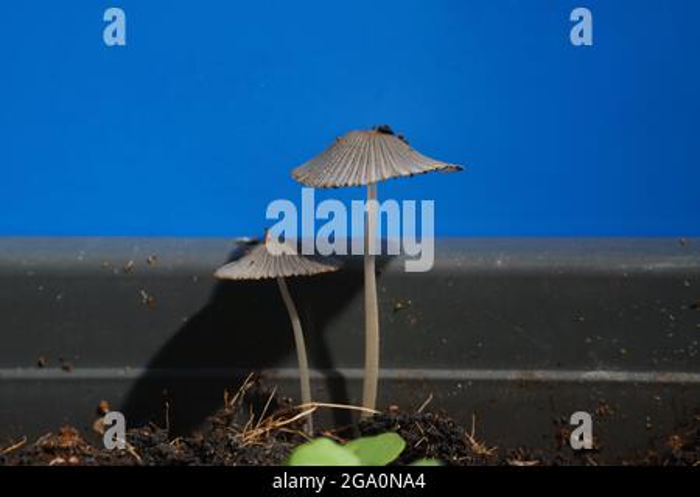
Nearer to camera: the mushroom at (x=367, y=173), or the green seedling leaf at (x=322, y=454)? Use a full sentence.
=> Looking at the mushroom at (x=367, y=173) and the green seedling leaf at (x=322, y=454), what sits nearer the lens is the green seedling leaf.
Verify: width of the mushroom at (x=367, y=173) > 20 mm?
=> yes
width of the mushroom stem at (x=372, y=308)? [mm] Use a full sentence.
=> Width-wise, the mushroom stem at (x=372, y=308) comes in at 3 mm.
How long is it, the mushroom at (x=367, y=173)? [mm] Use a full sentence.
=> A ruler laid along the mushroom at (x=367, y=173) would read about 62 mm.
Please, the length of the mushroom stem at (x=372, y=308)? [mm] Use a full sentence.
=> Judging from the image, the mushroom stem at (x=372, y=308) is about 55 mm long.
